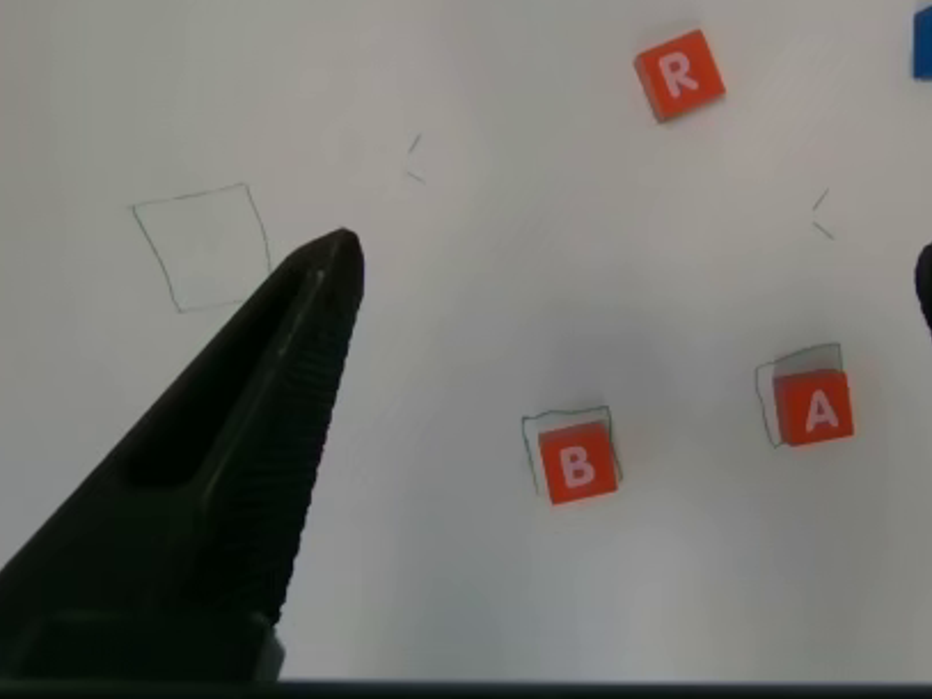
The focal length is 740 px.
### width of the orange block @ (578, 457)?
Approximately 3.0 centimeters.

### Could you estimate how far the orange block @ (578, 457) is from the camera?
32.1 centimeters, roughly.

